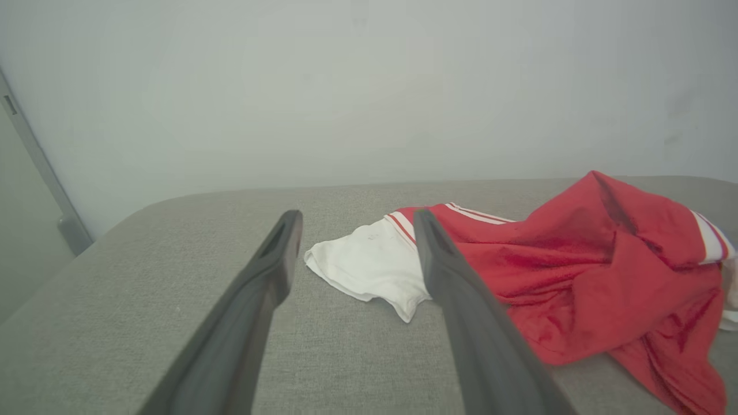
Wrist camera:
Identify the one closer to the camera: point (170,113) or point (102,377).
Of point (170,113) and point (102,377), nearest the camera position is point (102,377).
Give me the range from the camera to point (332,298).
The camera depth at point (332,298) is 25.5 centimeters.
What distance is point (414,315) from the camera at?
The photo places point (414,315) at a depth of 23.7 centimeters.
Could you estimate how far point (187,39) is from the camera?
Along the camera's viewing axis, point (187,39) is 50.1 centimeters out.
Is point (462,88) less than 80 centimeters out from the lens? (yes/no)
Yes.
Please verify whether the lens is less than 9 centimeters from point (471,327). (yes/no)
Yes.
